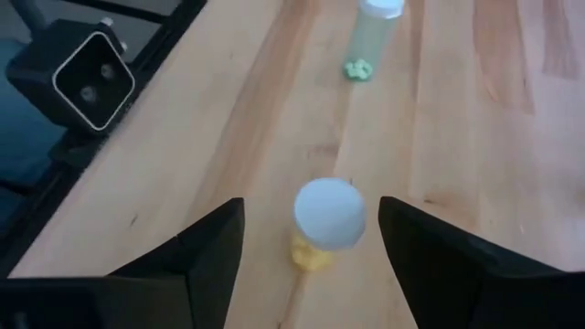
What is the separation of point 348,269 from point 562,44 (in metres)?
0.275

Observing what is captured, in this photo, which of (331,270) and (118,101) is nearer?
(331,270)

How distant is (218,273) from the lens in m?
0.075

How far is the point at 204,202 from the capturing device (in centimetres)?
16.2

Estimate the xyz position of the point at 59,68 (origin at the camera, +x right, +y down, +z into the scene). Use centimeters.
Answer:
(-11.3, -4.6, 14.4)

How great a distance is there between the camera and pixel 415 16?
10.13 inches

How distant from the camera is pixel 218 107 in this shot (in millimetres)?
194

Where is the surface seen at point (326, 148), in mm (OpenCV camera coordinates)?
(23, -8, 184)

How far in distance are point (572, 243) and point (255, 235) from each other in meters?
0.176

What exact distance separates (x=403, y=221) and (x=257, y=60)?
6.64 inches

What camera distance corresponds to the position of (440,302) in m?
0.073

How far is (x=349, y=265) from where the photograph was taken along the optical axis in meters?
0.150

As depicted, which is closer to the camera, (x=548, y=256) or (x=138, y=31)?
(x=548, y=256)

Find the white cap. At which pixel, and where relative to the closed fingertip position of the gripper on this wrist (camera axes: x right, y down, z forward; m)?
[330, 213], offset (0.003, 0.000, -0.007)

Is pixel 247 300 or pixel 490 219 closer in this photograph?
pixel 247 300

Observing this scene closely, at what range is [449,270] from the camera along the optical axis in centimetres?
7.0

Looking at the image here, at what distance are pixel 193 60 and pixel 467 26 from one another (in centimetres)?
23.3

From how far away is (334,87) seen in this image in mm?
210
